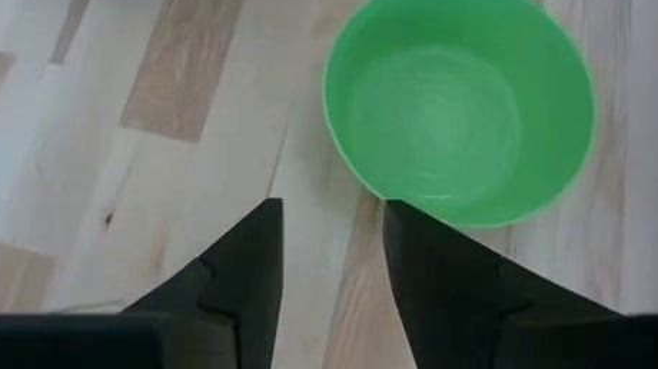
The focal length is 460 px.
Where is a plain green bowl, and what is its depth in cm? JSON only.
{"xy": [461, 103], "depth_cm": 24.6}
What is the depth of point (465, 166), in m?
0.235
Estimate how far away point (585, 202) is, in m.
0.232
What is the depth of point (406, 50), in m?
0.254
